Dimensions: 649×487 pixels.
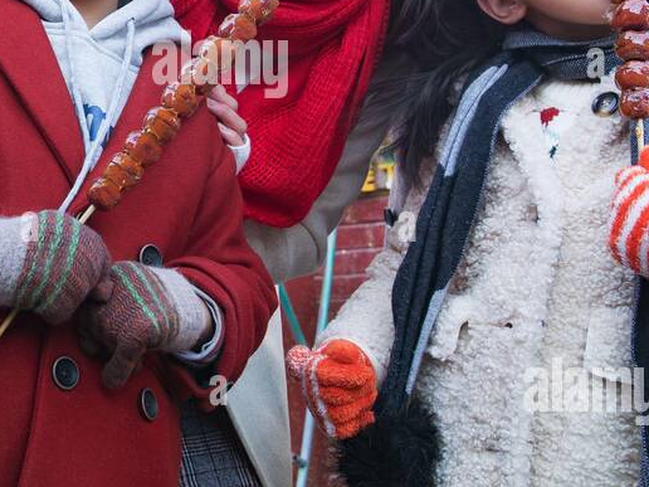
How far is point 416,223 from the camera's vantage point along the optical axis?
1714 mm

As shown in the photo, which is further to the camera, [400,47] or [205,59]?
[400,47]

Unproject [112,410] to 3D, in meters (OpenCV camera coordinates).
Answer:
(-0.27, 0.21, 1.53)

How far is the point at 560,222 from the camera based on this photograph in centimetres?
162

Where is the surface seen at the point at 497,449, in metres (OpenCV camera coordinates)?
(0.22, 0.26, 1.63)

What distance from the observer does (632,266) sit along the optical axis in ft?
4.76

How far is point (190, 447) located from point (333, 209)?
1.48 ft

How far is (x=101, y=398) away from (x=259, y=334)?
23 centimetres

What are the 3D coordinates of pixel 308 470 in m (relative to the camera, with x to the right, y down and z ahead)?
(-0.06, 0.79, 4.40)

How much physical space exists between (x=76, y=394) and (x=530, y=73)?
751 mm

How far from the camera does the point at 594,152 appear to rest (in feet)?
5.38

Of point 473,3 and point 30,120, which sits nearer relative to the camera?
point 30,120

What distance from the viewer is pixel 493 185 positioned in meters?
1.69

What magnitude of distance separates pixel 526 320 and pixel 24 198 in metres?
0.67

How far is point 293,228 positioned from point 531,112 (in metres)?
0.43

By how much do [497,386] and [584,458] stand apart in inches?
5.4

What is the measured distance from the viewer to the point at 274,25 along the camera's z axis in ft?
5.73

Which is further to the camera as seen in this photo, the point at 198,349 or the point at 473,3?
the point at 473,3

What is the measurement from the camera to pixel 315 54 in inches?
71.6

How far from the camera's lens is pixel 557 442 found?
1.61 m

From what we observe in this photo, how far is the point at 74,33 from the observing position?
5.33 feet
